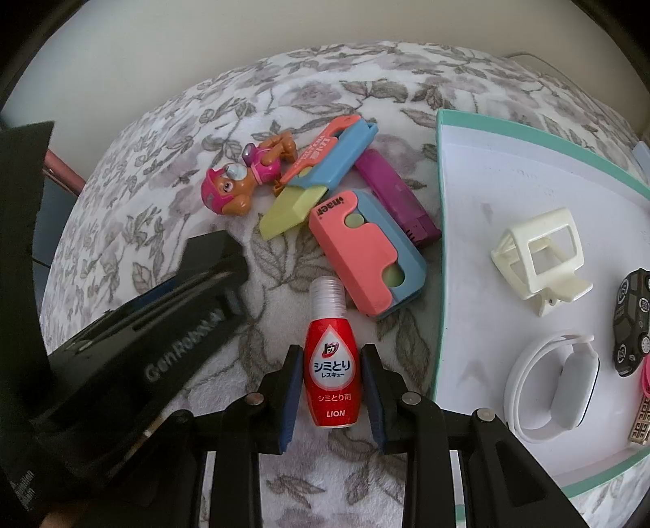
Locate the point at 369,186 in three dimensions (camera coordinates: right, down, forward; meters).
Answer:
(0.026, -0.065, 0.153)

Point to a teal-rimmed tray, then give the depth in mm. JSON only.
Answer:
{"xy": [470, 284], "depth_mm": 120}

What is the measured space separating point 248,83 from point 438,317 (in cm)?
38.5

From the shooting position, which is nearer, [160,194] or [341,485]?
[341,485]

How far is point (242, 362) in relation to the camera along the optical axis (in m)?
0.142

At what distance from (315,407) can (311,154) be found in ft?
0.489

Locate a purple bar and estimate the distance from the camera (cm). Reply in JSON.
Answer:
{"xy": [398, 199], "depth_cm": 14.0}

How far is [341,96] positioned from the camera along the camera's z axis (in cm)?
19.3

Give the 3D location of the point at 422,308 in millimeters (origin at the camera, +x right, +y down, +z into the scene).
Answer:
(50, 12, 127)

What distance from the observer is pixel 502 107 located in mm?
148

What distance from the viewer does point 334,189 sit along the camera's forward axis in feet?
0.480

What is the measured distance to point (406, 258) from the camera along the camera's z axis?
0.119m

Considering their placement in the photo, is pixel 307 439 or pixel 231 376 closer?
pixel 307 439

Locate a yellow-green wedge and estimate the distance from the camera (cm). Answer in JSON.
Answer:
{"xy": [291, 207], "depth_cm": 14.4}

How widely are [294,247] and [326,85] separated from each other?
201 millimetres

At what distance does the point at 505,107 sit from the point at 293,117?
209mm

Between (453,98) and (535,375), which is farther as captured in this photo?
(453,98)

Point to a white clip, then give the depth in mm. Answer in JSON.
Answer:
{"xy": [540, 260], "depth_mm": 111}

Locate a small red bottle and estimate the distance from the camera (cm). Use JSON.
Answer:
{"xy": [331, 366], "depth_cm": 10.8}

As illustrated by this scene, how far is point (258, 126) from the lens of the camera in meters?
0.205

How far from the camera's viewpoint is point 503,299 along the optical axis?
11.3 cm

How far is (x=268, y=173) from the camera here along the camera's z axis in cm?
16.1
